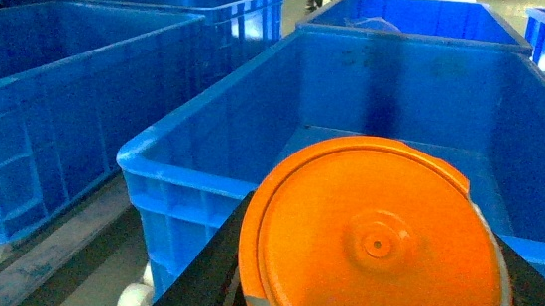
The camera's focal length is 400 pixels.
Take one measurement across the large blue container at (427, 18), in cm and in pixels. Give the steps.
True span ≈ 36.2 cm
Edges: (325, 5), (514, 30)
Span in pixels = √((514 - 325)² + (30 - 5)²) = 191 px
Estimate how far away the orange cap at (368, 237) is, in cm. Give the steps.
True span ≈ 4.1 cm
Edges: (241, 237), (490, 237)
Span in pixels = 490 - 241 = 249 px
Distance = focal length · true span / span in pixels = 400 · 4.1 / 249 = 6.6 cm
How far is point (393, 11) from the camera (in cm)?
100.6
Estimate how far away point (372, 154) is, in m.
0.072
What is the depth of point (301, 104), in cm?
64.7
